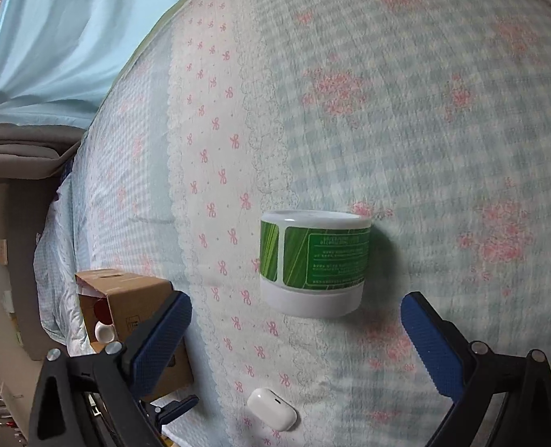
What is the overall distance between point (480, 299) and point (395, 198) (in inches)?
3.61

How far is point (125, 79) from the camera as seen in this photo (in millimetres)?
465

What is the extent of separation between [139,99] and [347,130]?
1.424 ft

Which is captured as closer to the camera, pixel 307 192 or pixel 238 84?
pixel 307 192

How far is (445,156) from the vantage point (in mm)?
128

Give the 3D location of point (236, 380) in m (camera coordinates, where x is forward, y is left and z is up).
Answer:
(0.259, 0.051, -0.192)

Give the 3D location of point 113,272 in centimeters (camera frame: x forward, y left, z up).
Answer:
(42.1, 33.1, -9.8)

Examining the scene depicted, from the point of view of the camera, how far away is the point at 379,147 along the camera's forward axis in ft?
0.509

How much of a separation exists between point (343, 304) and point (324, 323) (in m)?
0.068

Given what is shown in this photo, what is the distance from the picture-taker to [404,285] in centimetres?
14.9

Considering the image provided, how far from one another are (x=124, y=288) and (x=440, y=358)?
0.339 m

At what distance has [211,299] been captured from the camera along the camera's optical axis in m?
0.273

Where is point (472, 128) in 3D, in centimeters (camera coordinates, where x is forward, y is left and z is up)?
(11.4, -12.5, 6.2)

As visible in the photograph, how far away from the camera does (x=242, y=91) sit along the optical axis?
9.07 inches

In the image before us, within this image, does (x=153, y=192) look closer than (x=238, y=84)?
No

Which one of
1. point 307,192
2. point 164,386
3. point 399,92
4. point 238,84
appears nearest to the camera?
point 399,92

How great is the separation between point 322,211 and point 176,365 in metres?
0.310

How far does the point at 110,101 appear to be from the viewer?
1.722 ft

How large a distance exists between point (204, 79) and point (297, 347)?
321 mm

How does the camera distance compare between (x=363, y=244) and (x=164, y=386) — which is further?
(x=164, y=386)

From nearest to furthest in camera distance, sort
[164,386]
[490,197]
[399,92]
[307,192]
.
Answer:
1. [490,197]
2. [399,92]
3. [307,192]
4. [164,386]

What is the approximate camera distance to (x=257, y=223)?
225mm

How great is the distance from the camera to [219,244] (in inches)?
10.08
